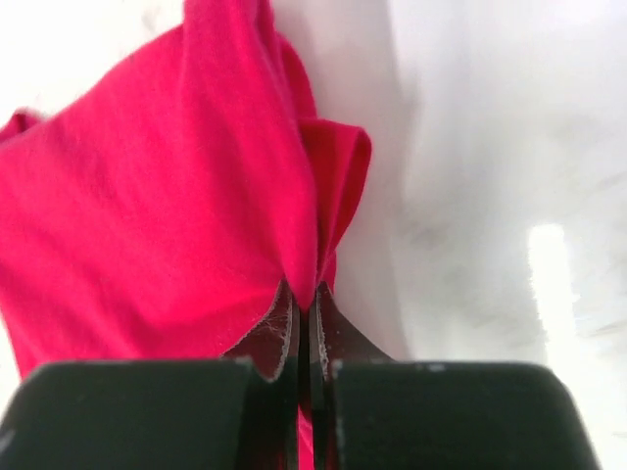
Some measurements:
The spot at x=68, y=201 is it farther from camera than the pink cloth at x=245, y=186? yes
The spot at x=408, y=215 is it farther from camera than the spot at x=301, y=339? yes
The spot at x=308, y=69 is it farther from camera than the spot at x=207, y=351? no
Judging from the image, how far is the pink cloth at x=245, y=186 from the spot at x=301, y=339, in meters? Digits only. 0.070
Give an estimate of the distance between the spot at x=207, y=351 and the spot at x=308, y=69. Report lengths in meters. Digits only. 0.127
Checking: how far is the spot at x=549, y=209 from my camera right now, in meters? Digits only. 0.123
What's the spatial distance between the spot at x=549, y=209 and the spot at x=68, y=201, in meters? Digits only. 0.211
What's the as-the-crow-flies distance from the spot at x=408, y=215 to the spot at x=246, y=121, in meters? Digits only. 0.068
